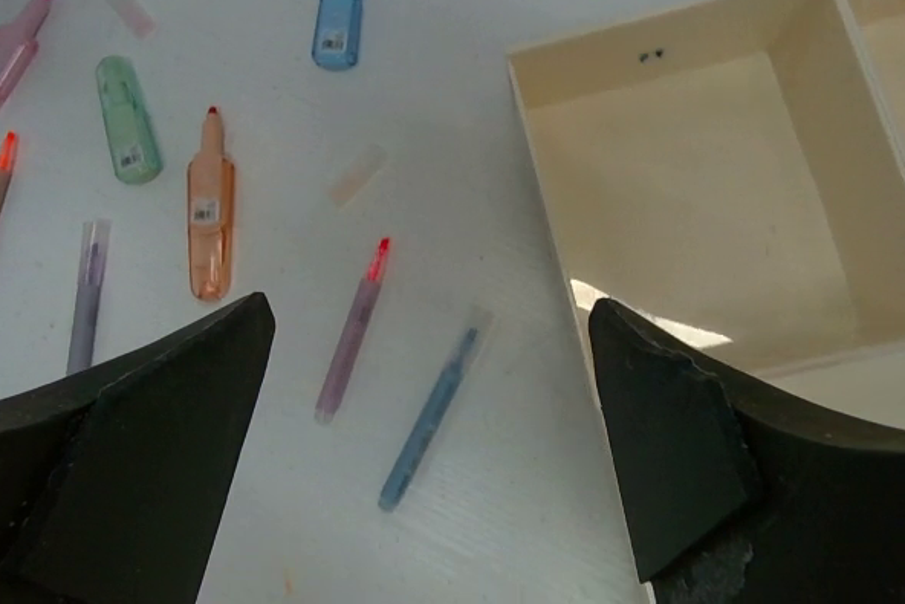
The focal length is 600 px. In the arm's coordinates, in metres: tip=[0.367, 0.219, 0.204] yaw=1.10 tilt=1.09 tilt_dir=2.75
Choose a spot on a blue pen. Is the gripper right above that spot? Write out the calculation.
Blue pen: pixel (473, 337)
Where the gripper would land: (490, 341)
Error right in the picture ~ -0.009 m
Error up in the picture ~ 0.003 m
Picture right, in the arm's axes = (cos(yaw), sin(yaw)) = (cos(1.10), sin(1.10)) = (0.454, 0.891)
Picture up, in the arm's axes = (-sin(yaw), cos(yaw)) = (-0.891, 0.454)
Move = error right * picture right + error up * picture up = -0.009 * (0.454, 0.891) + 0.003 * (-0.891, 0.454) = (-0.007, -0.007) m
New position = tip + move = (0.367, 0.219) + (-0.007, -0.007) = (0.360, 0.212) m
Length of the move = sqrt((-0.007)**2 + (-0.007)**2) = 0.010 m
Lined up (within 0.02 m)? 0.010 < 0.02, so yes
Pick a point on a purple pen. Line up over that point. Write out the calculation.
Purple pen: pixel (356, 321)
Where the gripper would land: (490, 341)
Error right in the picture ~ -0.075 m
Error up in the picture ~ 0.010 m
Picture right, in the arm's axes = (cos(yaw), sin(yaw)) = (cos(1.10), sin(1.10)) = (0.454, 0.891)
Picture up, in the arm's axes = (-sin(yaw), cos(yaw)) = (-0.891, 0.454)
Move = error right * picture right + error up * picture up = -0.075 * (0.454, 0.891) + 0.010 * (-0.891, 0.454) = (-0.043, -0.062) m
New position = tip + move = (0.367, 0.219) + (-0.043, -0.062) = (0.324, 0.157) m
Length of the move = sqrt((-0.043)**2 + (-0.062)**2) = 0.075 m
Lined up before moving (within 0.02 m)? 0.075 >= 0.02, so no
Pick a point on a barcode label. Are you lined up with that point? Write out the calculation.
Barcode label: pixel (204, 207)
Where the gripper would land: (490, 341)
Error right in the picture ~ -0.168 m
Error up in the picture ~ 0.076 m
Picture right, in the arm's axes = (cos(yaw), sin(yaw)) = (cos(1.10), sin(1.10)) = (0.454, 0.891)
Picture up, in the arm's axes = (-sin(yaw), cos(yaw)) = (-0.891, 0.454)
Move = error right * picture right + error up * picture up = -0.168 * (0.454, 0.891) + 0.076 * (-0.891, 0.454) = (-0.144, -0.115) m
New position = tip + move = (0.367, 0.219) + (-0.144, -0.115) = (0.223, 0.104) m
Length of the move = sqrt((-0.144)**2 + (-0.115)**2) = 0.184 m
Lined up (within 0.02 m)? 0.184 >= 0.02, so no
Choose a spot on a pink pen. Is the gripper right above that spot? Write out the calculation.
Pink pen: pixel (11, 49)
Where the gripper would land: (490, 341)
Error right in the picture ~ -0.312 m
Error up in the picture ~ 0.185 m
Picture right, in the arm's axes = (cos(yaw), sin(yaw)) = (cos(1.10), sin(1.10)) = (0.454, 0.891)
Picture up, in the arm's axes = (-sin(yaw), cos(yaw)) = (-0.891, 0.454)
Move = error right * picture right + error up * picture up = -0.312 * (0.454, 0.891) + 0.185 * (-0.891, 0.454) = (-0.306, -0.194) m
New position = tip + move = (0.367, 0.219) + (-0.306, -0.194) = (0.061, 0.025) m
Length of the move = sqrt((-0.306)**2 + (-0.194)**2) = 0.362 m
Lined up (within 0.02 m)? 0.362 >= 0.02, so no
